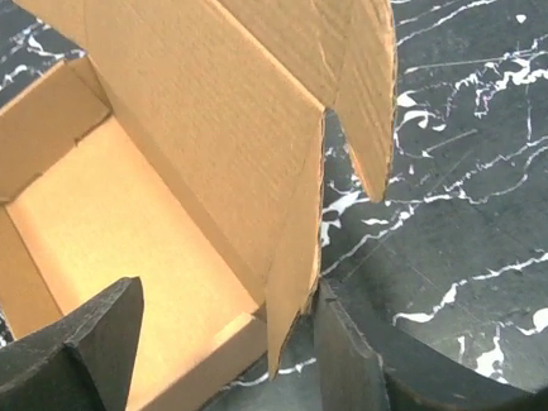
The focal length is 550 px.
depth from camera for the spot at column 327, row 56
A. 6.2 centimeters
B. 28.5 centimeters
C. 13.3 centimeters
D. 61.2 centimeters
C
Give me the depth of the spot at column 191, row 95.
A. 2.6 centimeters
B. 10.6 centimeters
C. 5.3 centimeters
D. 21.4 centimeters
D
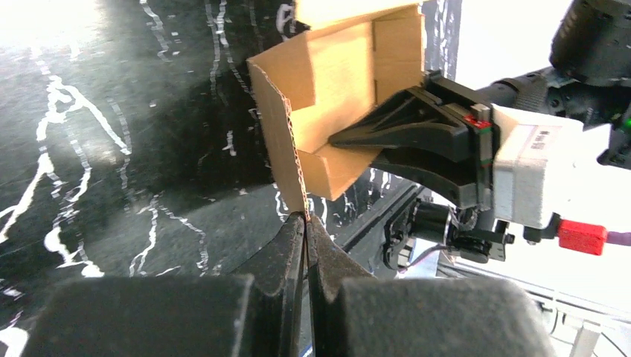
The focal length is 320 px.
depth from camera for the spot at column 545, row 216
A. 7.3 centimeters
B. 3.4 centimeters
C. 32.9 centimeters
D. 15.5 centimeters
D
Give me the depth of the spot at column 135, row 120.
A. 15.3 centimeters
B. 9.3 centimeters
C. 25.2 centimeters
A
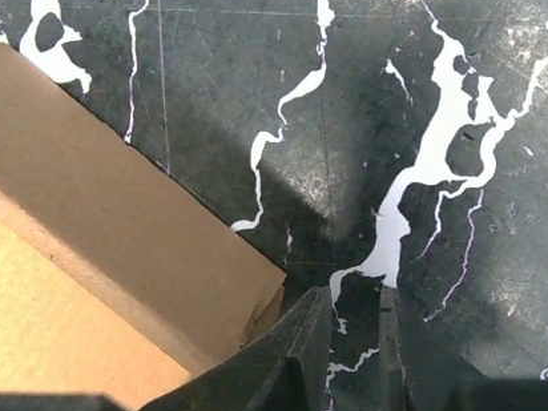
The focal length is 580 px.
depth from camera for the spot at column 63, row 196
A. 12.5 centimeters
B. 4.4 centimeters
C. 6.2 centimeters
D. 8.8 centimeters
A
Give me the depth of the spot at column 325, row 144.
A. 8.9 centimeters
B. 14.4 centimeters
B
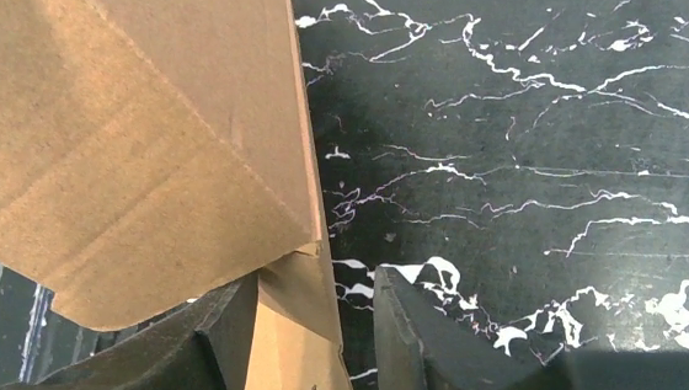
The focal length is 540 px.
depth from camera for the spot at column 541, row 65
A. 57.3 centimeters
B. 112.9 centimeters
C. 14.8 centimeters
D. 29.1 centimeters
D
Give me the depth of the spot at column 385, row 10.
A. 74.2 centimeters
B. 34.2 centimeters
C. 161.1 centimeters
B
